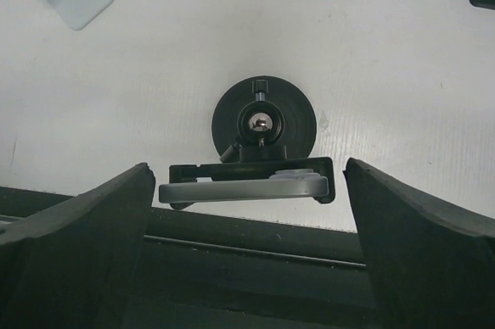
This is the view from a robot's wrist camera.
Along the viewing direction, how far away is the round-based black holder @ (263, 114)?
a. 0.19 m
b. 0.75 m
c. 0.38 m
a
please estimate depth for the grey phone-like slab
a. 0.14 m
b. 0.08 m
a
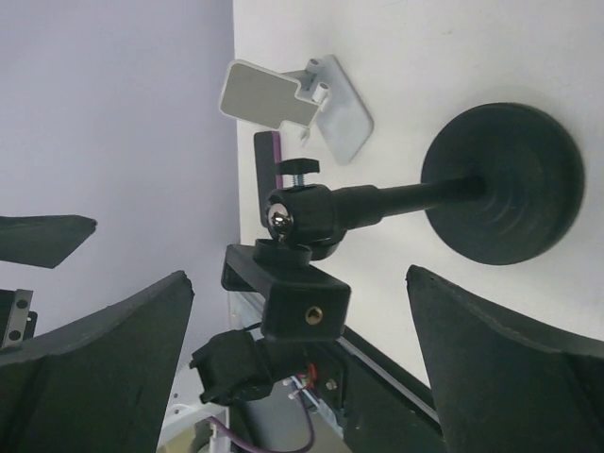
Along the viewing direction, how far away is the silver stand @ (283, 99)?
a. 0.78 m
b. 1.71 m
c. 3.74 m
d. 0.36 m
d
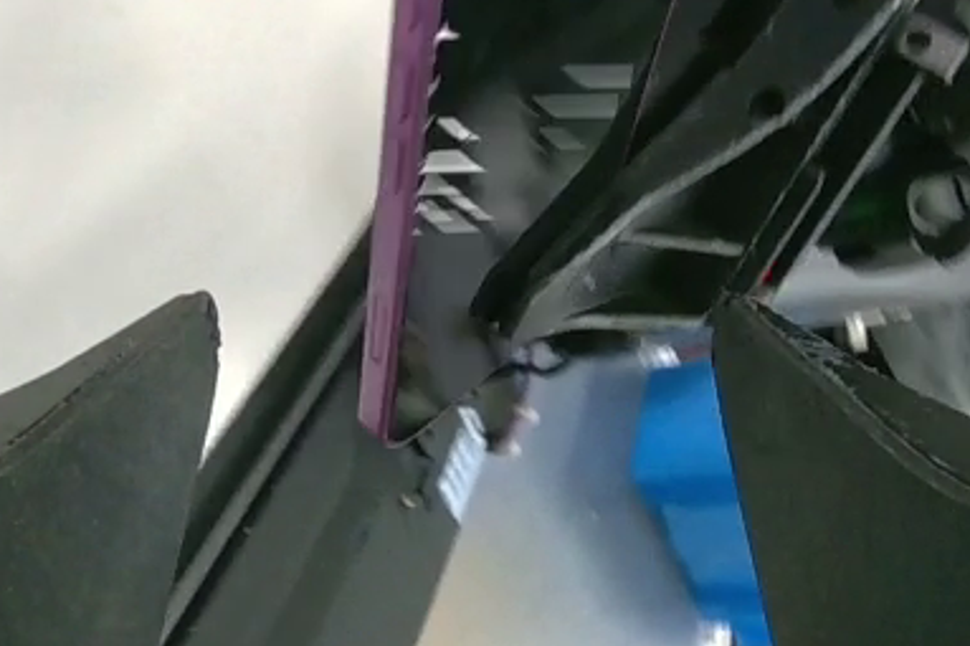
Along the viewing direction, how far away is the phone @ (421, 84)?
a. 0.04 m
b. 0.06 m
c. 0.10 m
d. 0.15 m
d
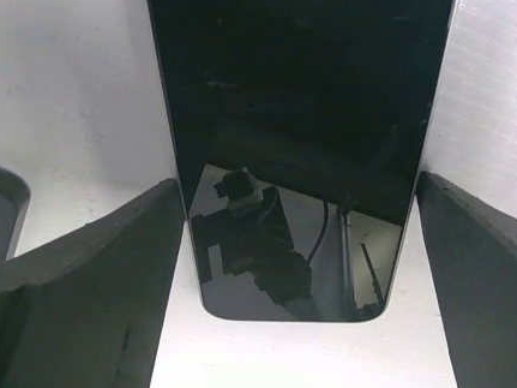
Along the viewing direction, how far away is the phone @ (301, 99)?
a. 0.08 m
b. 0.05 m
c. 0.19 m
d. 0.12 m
d
